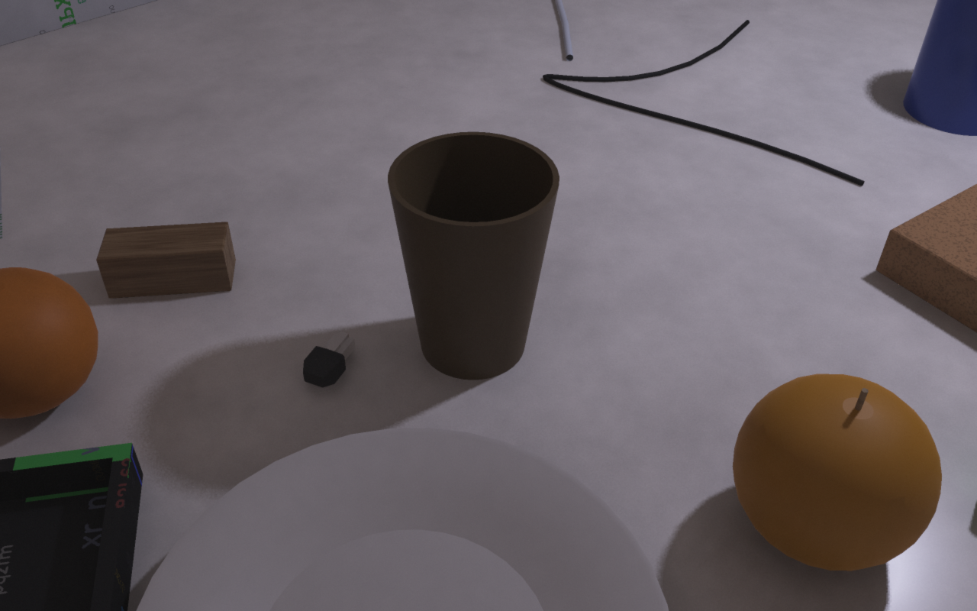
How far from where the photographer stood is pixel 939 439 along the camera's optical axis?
0.460 metres

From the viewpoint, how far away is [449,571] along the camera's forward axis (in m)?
0.395

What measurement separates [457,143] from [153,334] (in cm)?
19.8

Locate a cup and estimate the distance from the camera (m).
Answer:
[473, 260], 0.423 m

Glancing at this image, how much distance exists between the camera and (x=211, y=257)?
20.51 inches

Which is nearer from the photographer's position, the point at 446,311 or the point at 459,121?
the point at 446,311

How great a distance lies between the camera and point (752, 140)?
26.25 inches

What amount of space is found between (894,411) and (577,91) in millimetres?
414

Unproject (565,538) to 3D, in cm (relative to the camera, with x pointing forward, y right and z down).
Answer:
(39.8, 3.3, 9.9)

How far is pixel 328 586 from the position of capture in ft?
1.277

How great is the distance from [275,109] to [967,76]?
0.497m

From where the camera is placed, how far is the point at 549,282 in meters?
0.549

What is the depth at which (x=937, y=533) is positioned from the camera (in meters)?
0.418

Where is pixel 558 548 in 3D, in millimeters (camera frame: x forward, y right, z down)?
(396, 30, 103)

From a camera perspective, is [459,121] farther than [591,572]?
Yes

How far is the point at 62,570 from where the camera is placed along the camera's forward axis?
394mm

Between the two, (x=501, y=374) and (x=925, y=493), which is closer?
(x=925, y=493)

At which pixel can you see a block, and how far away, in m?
(166, 260), 0.518 m

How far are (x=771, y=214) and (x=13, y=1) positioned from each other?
2.032 ft
